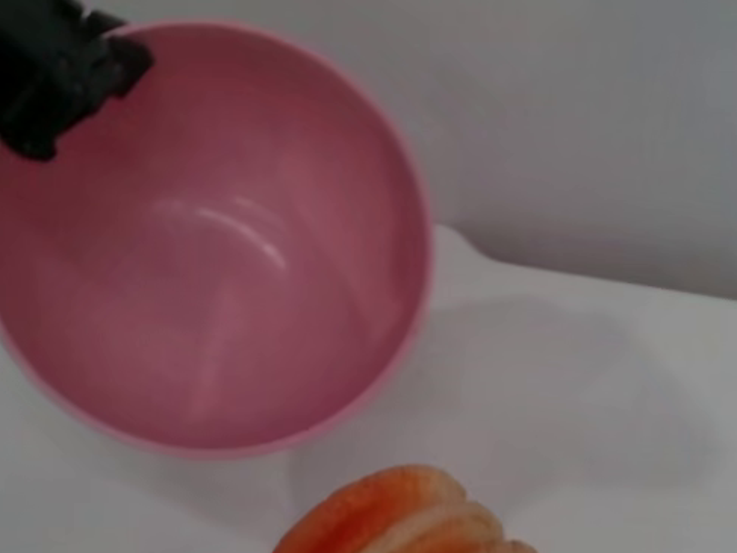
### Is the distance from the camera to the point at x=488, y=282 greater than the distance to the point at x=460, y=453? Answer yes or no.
Yes.

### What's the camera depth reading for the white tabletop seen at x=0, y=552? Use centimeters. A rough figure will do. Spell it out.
Forty-one centimetres.

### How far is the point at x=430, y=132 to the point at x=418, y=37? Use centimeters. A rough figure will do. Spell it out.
Six centimetres.

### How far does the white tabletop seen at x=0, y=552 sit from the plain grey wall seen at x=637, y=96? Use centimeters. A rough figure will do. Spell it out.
Thirty-five centimetres.

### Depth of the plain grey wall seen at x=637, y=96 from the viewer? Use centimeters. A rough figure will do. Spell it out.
Forty-one centimetres.

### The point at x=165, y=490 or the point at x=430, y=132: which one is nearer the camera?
The point at x=165, y=490.

